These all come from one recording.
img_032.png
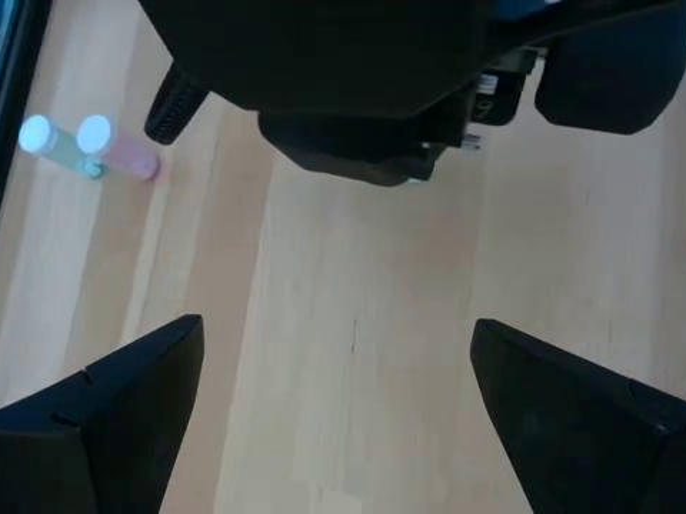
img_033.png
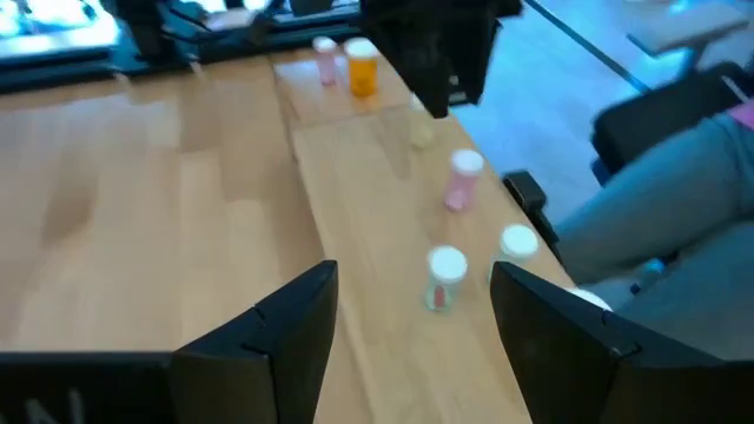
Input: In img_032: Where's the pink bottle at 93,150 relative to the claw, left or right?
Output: left
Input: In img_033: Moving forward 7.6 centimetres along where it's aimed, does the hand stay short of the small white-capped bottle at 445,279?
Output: yes
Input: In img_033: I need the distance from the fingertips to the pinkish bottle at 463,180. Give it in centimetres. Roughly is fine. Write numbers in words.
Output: twenty-four centimetres
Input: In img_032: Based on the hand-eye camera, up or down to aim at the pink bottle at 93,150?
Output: up
